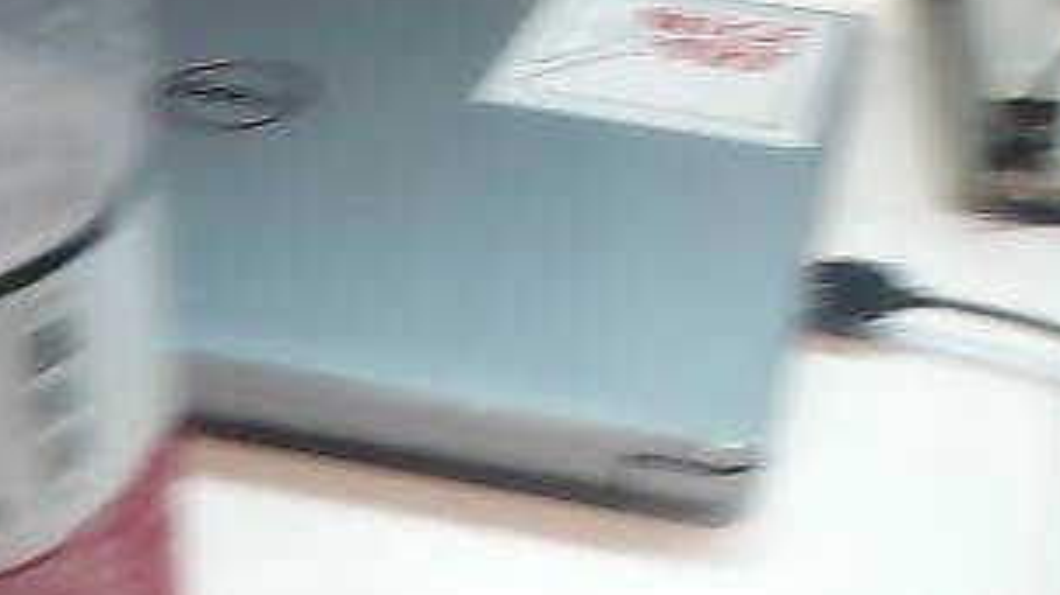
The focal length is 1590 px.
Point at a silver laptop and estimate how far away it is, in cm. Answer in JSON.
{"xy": [502, 176], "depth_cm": 39.2}
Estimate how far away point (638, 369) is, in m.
0.327
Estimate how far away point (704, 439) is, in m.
0.310
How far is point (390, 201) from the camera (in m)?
0.379
